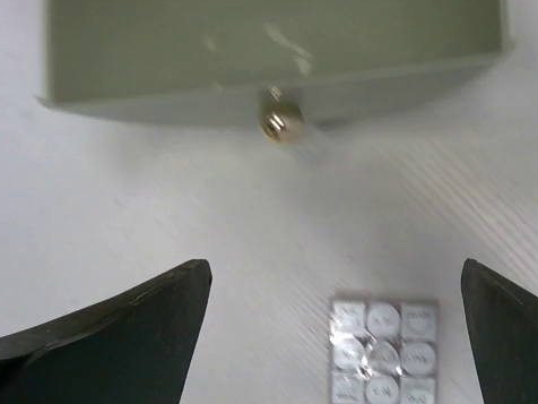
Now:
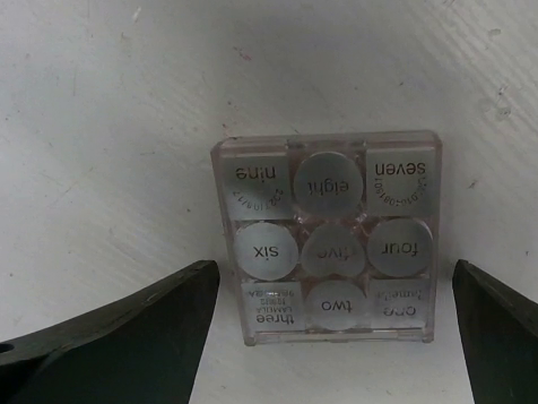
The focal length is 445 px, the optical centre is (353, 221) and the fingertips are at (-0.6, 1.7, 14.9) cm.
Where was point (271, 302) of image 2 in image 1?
[347, 385]
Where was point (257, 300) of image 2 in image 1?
[339, 383]
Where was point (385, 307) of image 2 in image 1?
[409, 395]
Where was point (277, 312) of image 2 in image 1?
[349, 392]
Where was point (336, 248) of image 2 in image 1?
[384, 355]
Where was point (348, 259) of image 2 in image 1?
[391, 362]
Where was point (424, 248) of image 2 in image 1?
[431, 360]
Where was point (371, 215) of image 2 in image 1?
[403, 338]
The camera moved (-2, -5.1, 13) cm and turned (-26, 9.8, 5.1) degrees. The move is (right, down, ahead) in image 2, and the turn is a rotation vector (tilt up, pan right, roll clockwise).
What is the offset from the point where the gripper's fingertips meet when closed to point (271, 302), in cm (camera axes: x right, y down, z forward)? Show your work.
In image 1: (347, 385)
Lens distortion: small
Without the rotation = (347, 385) rotated by (26, -9.8, -5.1) degrees = (277, 180)
Disparity in y = 180 − 302 = -122 px
Pixels from centre = 180 − 221 = -41 px
Depth = (focal length × move down − pixels from centre × move ahead) / disparity = (445 × (-5.1) − (-41) × 13) / (-122) = (-2269.5 − (-533)) / (-122) = -1736.5 / (-122) = 14.2 cm
Right of the camera = (x − centre x) × depth / focal length = (271 − 353) × 14.2 / 445 = -2.6 cm
Down from the camera = (y − centre y) × depth / focal length = (302 − 221) × 14.2 / 445 = 2.6 cm
From the fingertips = (right, down, depth) − fingertips = (-2.6, 2.6, 14.2) − (-0.6, 1.7, 14.9) = (-2.0, 0.9, -0.7) cm
If I closed now, would that point be between the fingertips? yes
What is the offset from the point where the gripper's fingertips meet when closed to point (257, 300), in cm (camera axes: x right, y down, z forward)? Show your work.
In image 1: (339, 383)
Lens distortion: small
Without the rotation = (339, 383) rotated by (26, -9.8, -5.1) degrees = (269, 179)
Disparity in y = 179 − 300 = -121 px
Pixels from centre = 179 − 221 = -42 px
Depth = (focal length × move down − pixels from centre × move ahead) / disparity = (445 × (-5.1) − (-42) × 13) / (-121) = (-2269.5 − (-546)) / (-121) = -1723.5 / (-121) = 14.2 cm
Right of the camera = (x − centre x) × depth / focal length = (257 − 353) × 14.2 / 445 = -3.1 cm
Down from the camera = (y − centre y) × depth / focal length = (300 − 221) × 14.2 / 445 = 2.5 cm
From the fingertips = (right, down, depth) − fingertips = (-3.1, 2.5, 14.2) − (-0.6, 1.7, 14.9) = (-2.5, 0.8, -0.7) cm
If I closed now, would that point be between the fingertips? maybe
